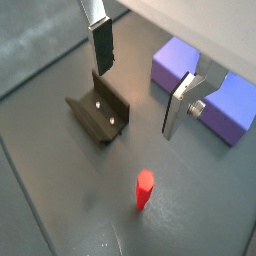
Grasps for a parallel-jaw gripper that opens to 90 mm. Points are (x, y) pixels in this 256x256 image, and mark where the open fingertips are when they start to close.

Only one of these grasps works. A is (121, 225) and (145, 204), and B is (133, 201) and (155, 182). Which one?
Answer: B

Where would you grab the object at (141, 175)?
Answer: [[129, 183], [157, 196]]

